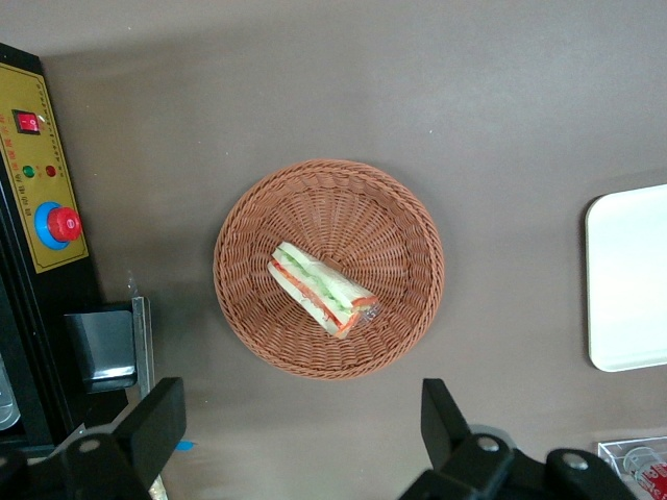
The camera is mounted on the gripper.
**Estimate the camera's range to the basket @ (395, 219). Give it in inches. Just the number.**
21.1

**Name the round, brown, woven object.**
It is a wicker basket.

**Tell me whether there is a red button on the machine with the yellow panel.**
Yes, there is a red button on the machine's yellow panel.

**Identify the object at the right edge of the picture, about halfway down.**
It is a white rectangular tray with rounded corners.

